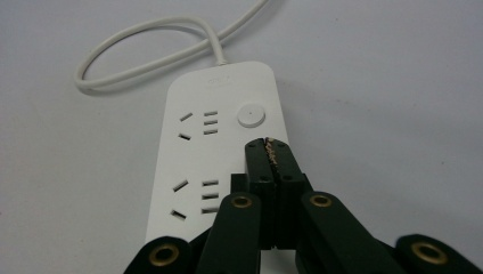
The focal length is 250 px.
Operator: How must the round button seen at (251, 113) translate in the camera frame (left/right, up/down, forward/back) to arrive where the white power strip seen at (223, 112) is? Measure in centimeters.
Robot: Left 1.5 centimeters; up 0.1 centimeters; forward 0.7 centimeters.
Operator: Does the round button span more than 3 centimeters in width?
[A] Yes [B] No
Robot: [B]
